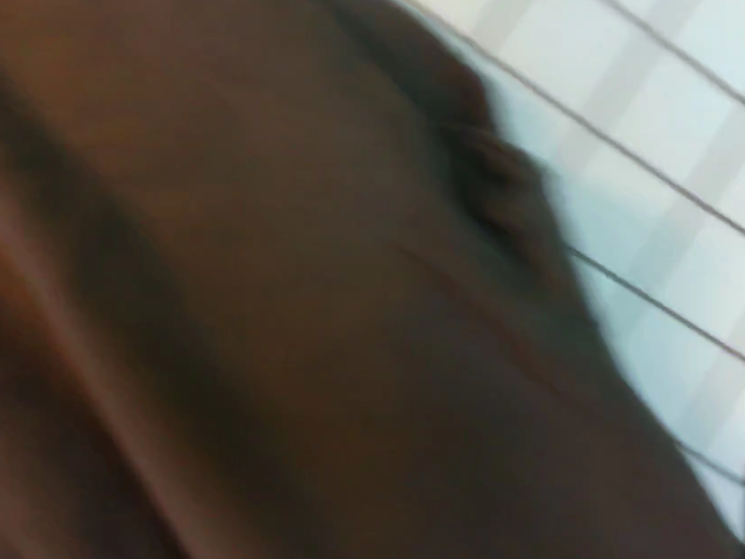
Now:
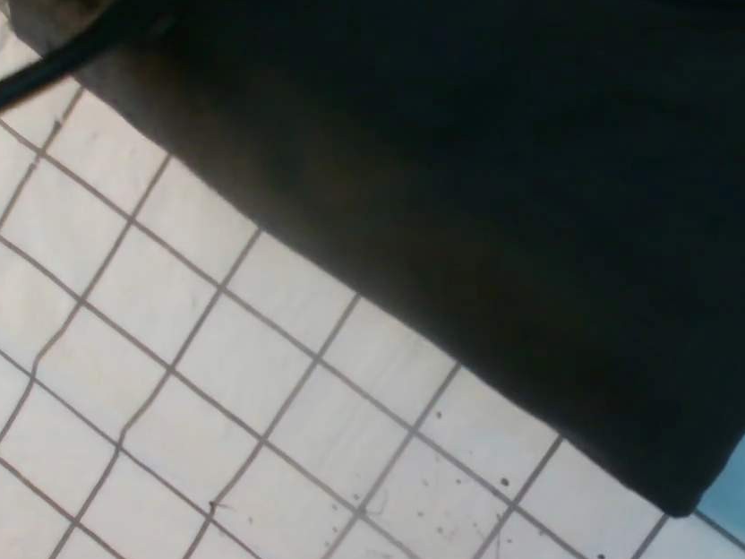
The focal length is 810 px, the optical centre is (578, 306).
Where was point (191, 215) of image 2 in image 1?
out of view
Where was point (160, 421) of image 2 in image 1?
out of view
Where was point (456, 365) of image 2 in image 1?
out of view
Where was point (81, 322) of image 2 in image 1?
out of view
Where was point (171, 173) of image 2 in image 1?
out of view
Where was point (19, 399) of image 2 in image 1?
out of view
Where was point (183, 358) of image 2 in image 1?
out of view
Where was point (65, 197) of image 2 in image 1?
out of view
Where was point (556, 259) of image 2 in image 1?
out of view
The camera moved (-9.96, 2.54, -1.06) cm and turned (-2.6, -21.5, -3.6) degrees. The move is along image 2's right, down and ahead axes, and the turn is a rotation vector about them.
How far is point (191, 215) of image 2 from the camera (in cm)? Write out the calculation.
In image 1: out of view, so can't triangulate
Depth by eye ≈ 32.5 cm
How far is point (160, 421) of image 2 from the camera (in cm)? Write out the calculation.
In image 1: out of view, so can't triangulate
Depth by eye ≈ 33.1 cm
